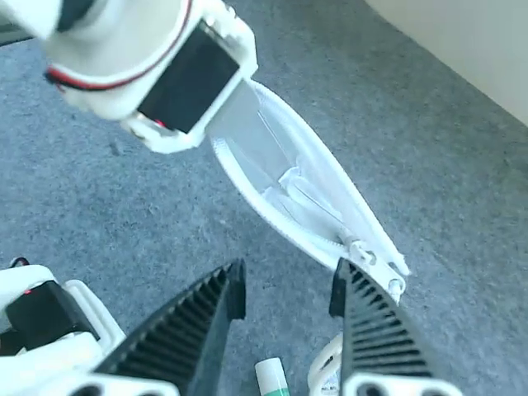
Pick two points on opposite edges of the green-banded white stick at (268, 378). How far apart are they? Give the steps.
Real size ≈ 2.0 cm
Endpoints: (257, 381), (285, 375)
Apparent size = √((285 − 257)² + (381 − 375)²) = 29 px
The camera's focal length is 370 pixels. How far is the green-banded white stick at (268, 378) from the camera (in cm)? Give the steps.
Distance = focal length × real size / apparent size = 370 × 2.0 / 29 = 25.5 cm
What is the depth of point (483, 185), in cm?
39.8
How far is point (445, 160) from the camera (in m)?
0.42
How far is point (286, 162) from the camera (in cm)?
17.6
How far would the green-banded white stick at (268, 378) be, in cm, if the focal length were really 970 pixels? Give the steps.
Distance = focal length × real size / apparent size = 970 × 2.0 / 29 = 66.9 cm
